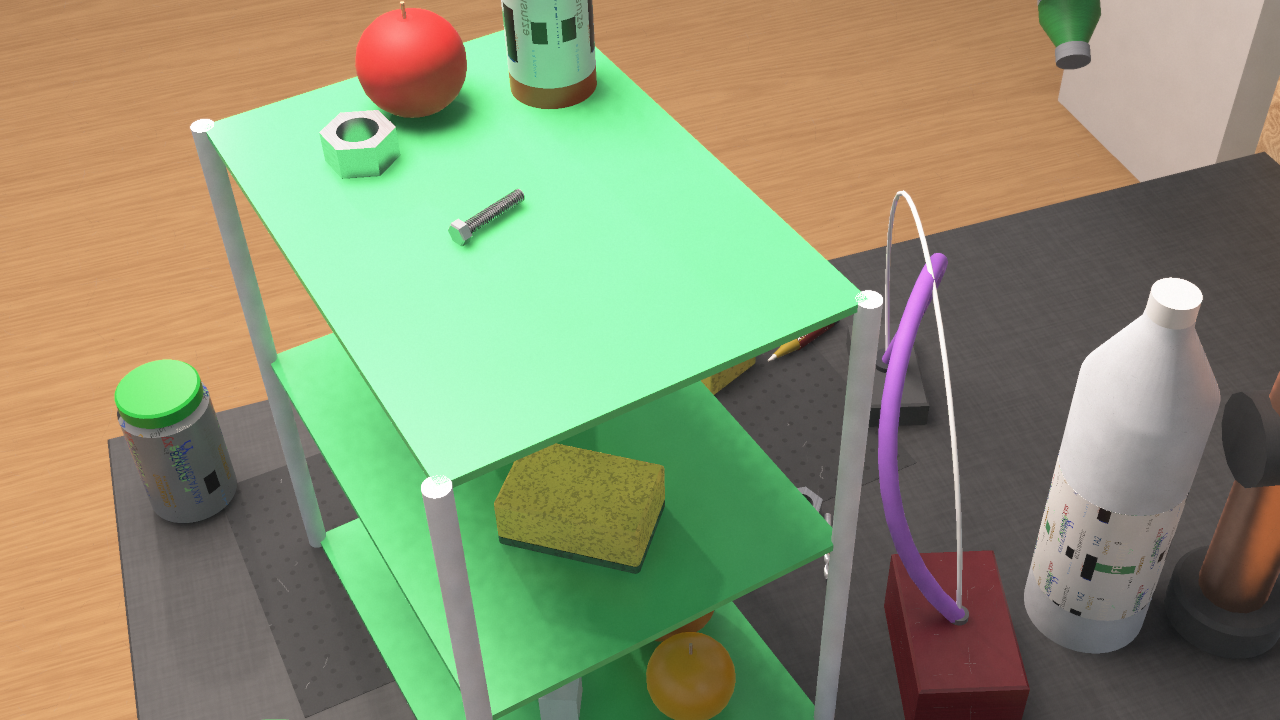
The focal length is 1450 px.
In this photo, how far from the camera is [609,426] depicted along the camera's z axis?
3.175ft

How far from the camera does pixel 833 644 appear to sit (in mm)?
955

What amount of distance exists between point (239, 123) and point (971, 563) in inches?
23.10

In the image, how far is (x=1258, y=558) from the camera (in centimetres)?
100.5

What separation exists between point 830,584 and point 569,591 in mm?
169

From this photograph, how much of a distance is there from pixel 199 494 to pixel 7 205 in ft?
6.13

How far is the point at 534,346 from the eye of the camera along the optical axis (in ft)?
2.42

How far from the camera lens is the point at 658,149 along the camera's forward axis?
0.86m

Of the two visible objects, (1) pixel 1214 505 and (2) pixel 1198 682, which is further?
(1) pixel 1214 505

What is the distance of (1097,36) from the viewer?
2.74 meters

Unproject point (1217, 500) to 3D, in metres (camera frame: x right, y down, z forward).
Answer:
(0.465, 0.113, 1.170)

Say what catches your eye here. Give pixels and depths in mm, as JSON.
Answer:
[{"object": "bottle", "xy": [1123, 475], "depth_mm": 939}, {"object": "sponge", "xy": [582, 506], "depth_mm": 868}]

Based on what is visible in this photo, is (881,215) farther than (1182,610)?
Yes

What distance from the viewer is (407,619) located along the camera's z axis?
1098mm

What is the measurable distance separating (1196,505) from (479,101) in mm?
667

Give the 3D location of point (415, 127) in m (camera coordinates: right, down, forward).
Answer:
(-0.136, -0.141, 0.883)

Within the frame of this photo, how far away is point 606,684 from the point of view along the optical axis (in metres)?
1.05

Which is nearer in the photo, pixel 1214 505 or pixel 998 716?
pixel 998 716
